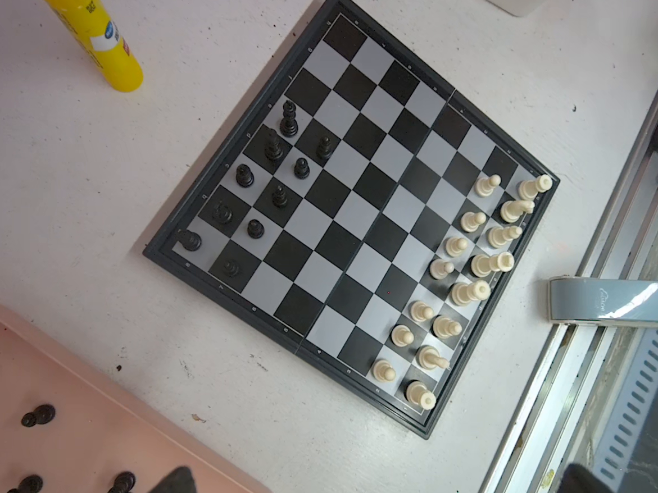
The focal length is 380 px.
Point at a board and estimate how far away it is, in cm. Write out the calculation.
Position in the image: (328, 279)
Opposite edges: (284, 346), (464, 98)
Size in the image = √((464 − 284)² + (346 − 98)²) = 306 px
Physical size ≈ 24.6 cm
Distance = focal length × physical size / size in the image = 380 × 24.6 / 306 = 30.5 cm
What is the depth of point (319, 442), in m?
0.302
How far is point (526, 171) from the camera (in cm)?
34.1
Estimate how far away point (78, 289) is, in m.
0.269
